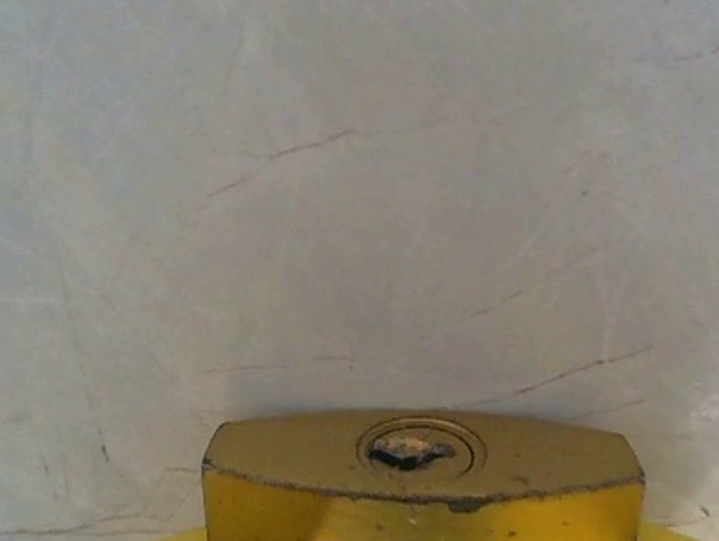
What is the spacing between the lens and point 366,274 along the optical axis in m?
0.08

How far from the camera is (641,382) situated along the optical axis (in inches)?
3.23

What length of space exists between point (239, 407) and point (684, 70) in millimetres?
63

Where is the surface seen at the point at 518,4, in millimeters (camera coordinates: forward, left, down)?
(70, -16, -27)

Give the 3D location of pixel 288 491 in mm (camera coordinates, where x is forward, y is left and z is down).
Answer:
(70, 7, 22)

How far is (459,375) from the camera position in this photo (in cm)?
8.3

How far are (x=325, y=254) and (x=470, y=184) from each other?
0.059ft

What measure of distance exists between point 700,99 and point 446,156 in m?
0.03

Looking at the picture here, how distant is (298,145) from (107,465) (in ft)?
0.16

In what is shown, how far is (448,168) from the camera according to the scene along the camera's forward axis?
0.08 meters

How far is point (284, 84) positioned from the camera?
0.244 ft

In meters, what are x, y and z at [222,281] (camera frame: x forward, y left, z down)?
(0.081, 0.015, 0.001)

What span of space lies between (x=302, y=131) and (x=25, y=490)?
5.9cm

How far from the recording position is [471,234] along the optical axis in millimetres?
78

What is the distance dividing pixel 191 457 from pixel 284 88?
0.154 ft

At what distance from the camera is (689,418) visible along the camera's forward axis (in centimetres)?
8.3

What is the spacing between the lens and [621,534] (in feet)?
0.23

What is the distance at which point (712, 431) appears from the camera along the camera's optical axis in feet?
0.27
